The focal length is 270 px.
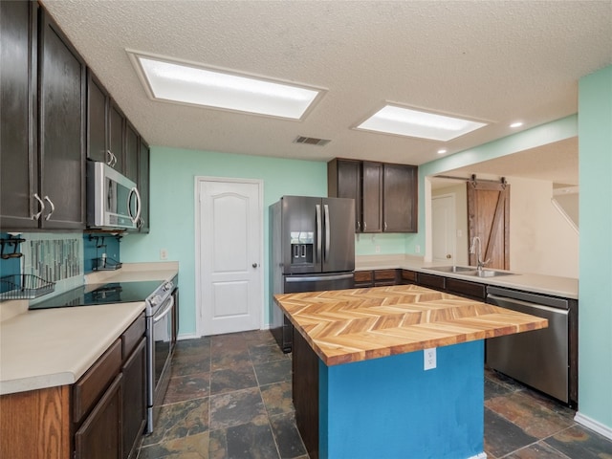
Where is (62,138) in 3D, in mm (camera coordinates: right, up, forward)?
(-1236, 464, 1374)

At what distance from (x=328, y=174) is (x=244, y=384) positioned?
2.89 m

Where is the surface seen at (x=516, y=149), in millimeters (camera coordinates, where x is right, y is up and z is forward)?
(2212, 837, 2838)

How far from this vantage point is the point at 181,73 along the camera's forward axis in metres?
1.96

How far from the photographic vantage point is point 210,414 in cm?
200

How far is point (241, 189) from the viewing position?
364 cm

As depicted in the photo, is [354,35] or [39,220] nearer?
[39,220]

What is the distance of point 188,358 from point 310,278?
1.54 m

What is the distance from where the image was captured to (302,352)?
1.66 m

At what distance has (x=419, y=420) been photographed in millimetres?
1421

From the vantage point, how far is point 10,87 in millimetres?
1045

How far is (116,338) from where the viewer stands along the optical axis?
1.29m

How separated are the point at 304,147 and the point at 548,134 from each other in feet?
7.97

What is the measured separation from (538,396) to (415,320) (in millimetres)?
1825

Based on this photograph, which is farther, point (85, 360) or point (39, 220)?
point (39, 220)

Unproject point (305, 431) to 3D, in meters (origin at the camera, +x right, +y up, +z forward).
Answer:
(0.00, -1.23, 1.65)

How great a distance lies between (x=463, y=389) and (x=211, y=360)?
2319 mm

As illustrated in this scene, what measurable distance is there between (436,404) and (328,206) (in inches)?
87.3

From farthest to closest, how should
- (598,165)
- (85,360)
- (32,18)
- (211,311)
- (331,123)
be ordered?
(211,311)
(331,123)
(598,165)
(32,18)
(85,360)

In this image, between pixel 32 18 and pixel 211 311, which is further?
pixel 211 311

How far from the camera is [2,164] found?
1005 millimetres

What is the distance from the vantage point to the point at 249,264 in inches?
144

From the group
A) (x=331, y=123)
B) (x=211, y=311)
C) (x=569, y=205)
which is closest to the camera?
(x=331, y=123)
